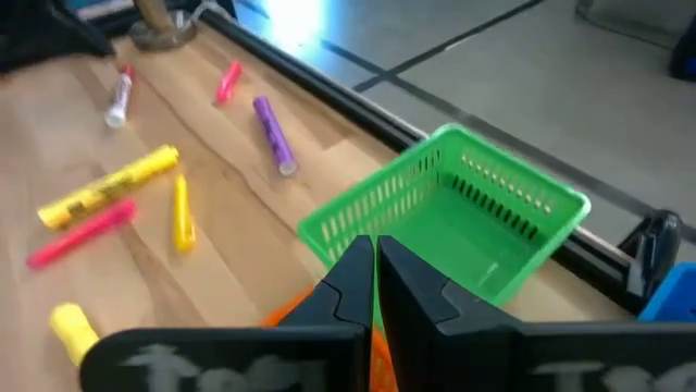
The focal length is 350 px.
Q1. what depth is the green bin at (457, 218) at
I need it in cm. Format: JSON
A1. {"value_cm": 28.2}

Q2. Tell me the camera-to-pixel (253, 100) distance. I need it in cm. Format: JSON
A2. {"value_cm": 39.4}

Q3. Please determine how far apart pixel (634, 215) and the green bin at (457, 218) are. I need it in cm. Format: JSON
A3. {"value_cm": 140.8}

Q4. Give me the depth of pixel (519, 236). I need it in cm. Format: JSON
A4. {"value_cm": 26.1}

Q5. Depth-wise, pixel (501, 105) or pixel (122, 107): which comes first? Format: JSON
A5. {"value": "pixel (122, 107)"}

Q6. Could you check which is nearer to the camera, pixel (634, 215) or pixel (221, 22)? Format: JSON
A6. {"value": "pixel (221, 22)"}

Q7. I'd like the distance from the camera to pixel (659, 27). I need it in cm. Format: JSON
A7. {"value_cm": 219.4}

